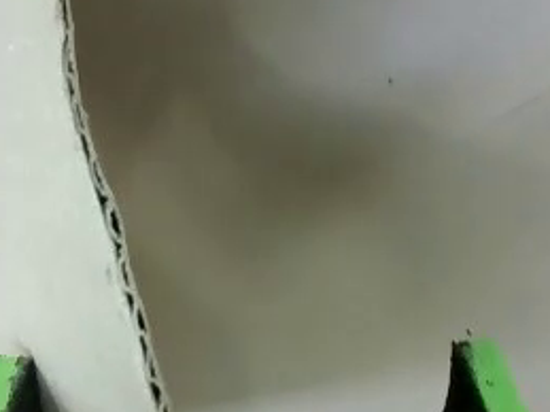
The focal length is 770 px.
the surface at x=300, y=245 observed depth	286 millimetres
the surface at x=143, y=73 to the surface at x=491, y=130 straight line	130 millimetres
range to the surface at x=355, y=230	282 millimetres
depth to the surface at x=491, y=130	269 millimetres
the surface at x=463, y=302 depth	283 millimetres
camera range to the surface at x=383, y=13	265 millimetres
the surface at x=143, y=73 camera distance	280 millimetres
